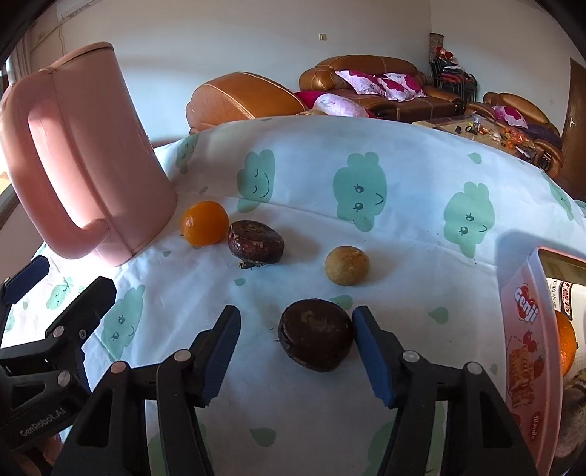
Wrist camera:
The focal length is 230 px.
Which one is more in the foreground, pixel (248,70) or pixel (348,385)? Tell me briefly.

Pixel (348,385).

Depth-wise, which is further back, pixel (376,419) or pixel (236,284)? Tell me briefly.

pixel (236,284)

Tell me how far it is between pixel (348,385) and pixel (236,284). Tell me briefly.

Somewhere around 9.9 cm.

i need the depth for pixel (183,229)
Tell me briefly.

Close to 17.5 cm.

